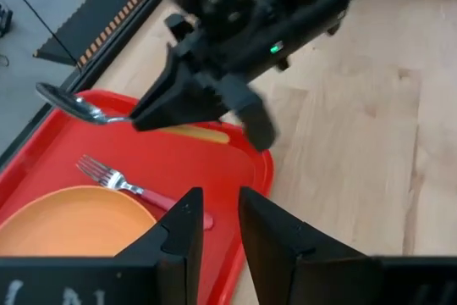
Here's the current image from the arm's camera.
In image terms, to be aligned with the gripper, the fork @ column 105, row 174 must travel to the right.
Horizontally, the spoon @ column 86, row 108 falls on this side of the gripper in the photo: left
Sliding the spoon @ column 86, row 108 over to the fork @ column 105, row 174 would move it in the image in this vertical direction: down.
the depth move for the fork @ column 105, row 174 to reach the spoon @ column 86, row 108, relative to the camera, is closer
